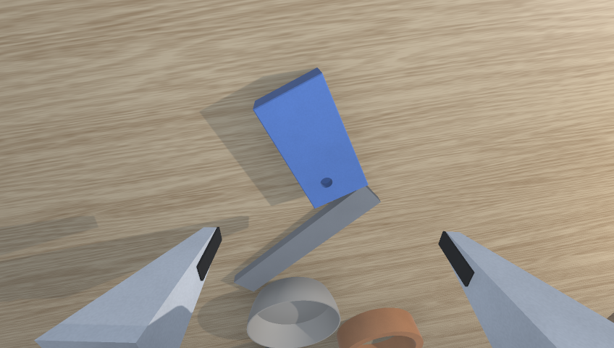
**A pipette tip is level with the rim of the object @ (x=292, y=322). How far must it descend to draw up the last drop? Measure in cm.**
2.0

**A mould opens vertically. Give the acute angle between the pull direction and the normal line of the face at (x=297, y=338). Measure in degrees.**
82

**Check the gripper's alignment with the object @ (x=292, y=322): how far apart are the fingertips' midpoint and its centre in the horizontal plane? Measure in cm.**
13.8

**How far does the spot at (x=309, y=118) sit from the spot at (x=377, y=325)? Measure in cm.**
23.3

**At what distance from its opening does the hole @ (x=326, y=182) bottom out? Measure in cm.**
0.5

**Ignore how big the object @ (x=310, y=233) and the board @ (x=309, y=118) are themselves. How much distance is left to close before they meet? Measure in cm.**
0.6

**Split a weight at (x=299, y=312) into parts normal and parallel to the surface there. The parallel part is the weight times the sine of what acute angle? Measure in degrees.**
0

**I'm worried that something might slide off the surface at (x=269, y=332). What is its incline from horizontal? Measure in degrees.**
76

